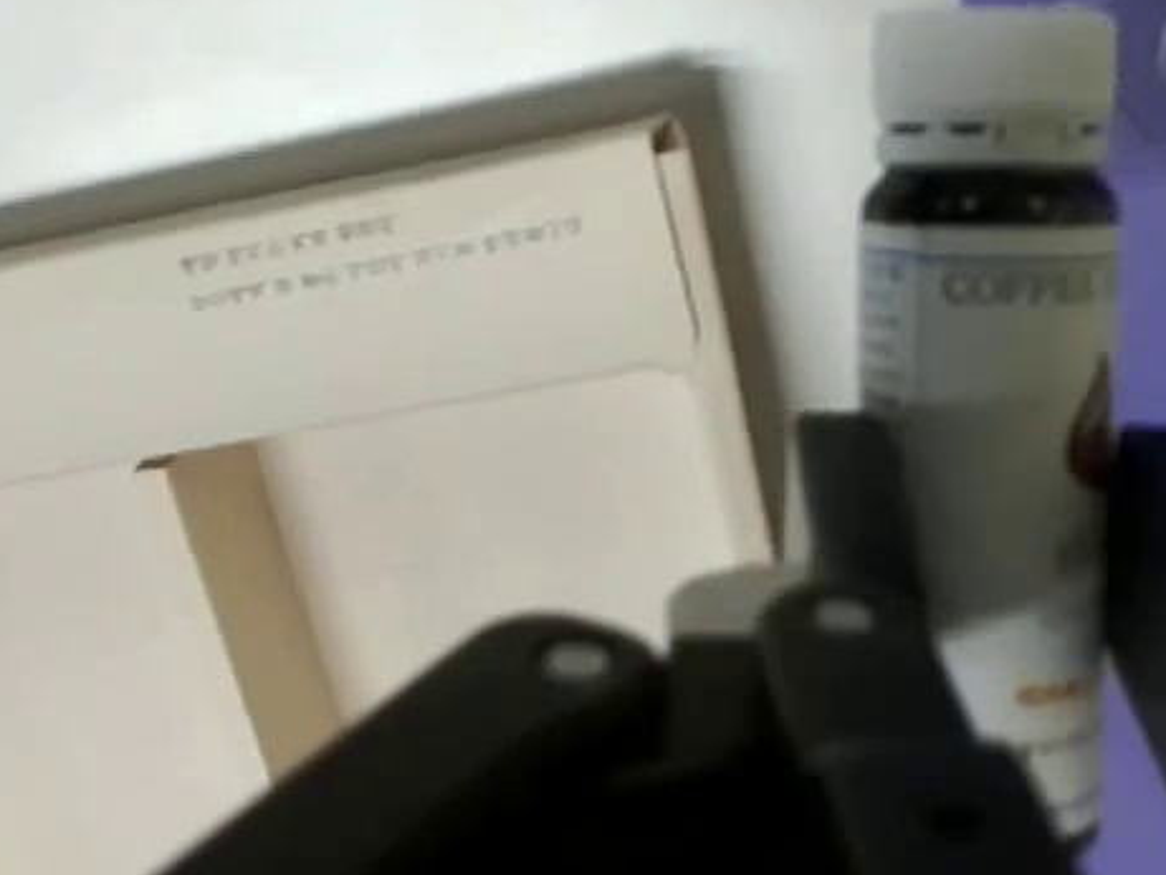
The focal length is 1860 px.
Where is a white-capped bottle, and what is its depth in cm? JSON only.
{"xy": [987, 345], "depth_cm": 16.4}
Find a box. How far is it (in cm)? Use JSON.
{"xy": [135, 350], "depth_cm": 28.6}
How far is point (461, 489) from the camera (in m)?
0.317
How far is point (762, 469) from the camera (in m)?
0.313
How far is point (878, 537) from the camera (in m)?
0.143
